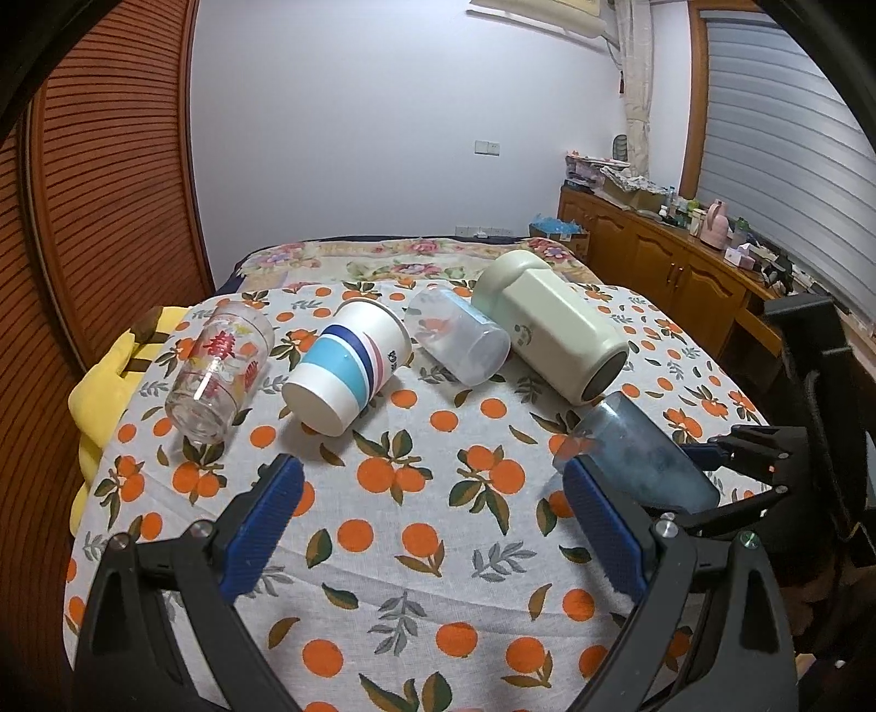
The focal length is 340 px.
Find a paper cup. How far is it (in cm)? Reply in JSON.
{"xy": [360, 349], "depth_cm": 21.8}
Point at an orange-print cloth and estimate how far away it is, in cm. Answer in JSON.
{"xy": [433, 569], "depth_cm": 15.8}
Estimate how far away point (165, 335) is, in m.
0.449
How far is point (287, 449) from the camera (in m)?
0.212
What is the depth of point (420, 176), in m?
1.895
